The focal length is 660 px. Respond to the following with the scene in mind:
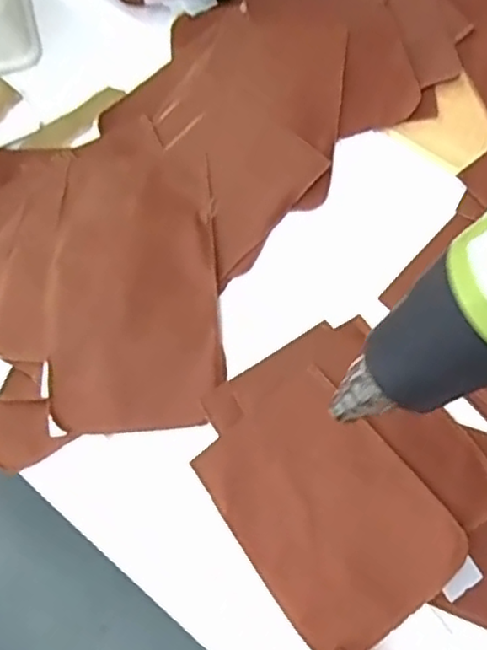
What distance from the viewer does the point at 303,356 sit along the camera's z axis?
1.737ft

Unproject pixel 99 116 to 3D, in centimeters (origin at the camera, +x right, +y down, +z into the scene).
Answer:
(-13.4, -20.0, 67.7)

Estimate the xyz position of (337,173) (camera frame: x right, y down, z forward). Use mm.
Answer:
(88, -138, 609)

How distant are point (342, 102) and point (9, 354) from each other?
0.36m

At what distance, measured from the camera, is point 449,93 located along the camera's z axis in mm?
614

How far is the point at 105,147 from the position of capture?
2.125 ft

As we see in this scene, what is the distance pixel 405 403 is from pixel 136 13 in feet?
1.84

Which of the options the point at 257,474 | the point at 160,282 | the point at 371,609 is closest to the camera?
the point at 371,609

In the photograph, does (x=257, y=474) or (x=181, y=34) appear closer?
(x=257, y=474)

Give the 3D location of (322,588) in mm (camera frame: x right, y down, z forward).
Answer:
(57, 189, 463)

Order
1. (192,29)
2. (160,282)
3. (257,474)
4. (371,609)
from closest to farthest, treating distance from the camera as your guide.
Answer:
(371,609), (257,474), (160,282), (192,29)

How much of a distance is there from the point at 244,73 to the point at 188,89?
56 millimetres

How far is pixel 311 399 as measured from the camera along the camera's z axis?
0.51 m

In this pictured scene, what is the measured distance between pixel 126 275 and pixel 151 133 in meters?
0.15

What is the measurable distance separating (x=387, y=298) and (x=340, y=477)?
0.512 ft

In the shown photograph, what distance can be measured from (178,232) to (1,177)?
17.5 cm

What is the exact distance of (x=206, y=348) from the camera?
0.55 metres

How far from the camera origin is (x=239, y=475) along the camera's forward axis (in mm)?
502

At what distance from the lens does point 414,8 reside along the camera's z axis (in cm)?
64.4

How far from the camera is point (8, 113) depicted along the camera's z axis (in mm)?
676

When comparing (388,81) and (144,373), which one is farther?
(388,81)

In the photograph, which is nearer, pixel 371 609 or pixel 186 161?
pixel 371 609

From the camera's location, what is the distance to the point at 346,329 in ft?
1.76
